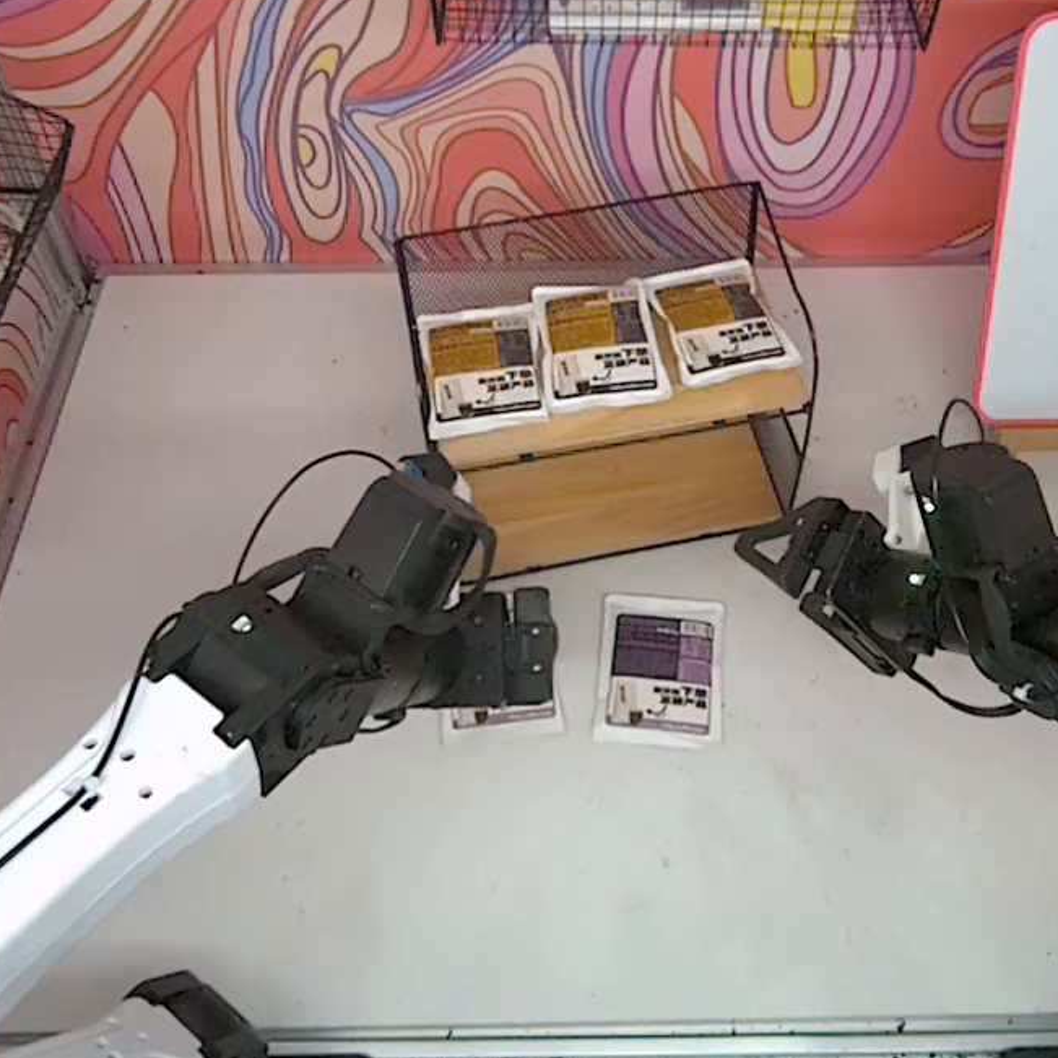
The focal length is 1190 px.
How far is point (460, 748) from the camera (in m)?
0.91
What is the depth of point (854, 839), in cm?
87.2
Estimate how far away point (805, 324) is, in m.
0.87
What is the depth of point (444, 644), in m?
0.66
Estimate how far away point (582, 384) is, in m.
0.91
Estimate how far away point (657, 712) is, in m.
0.91
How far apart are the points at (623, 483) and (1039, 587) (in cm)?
45.4
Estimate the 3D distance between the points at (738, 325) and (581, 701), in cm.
31.8
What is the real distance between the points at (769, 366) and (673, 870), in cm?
37.5
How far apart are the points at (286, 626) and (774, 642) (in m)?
0.51
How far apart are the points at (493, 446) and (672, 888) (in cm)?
34.2
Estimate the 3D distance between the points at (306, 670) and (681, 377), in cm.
45.4
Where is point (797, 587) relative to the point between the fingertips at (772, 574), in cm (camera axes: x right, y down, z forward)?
0.2, -0.6, -9.0
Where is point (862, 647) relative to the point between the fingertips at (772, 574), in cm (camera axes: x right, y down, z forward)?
4.6, 3.5, -7.6
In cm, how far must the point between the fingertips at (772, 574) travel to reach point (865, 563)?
10.3
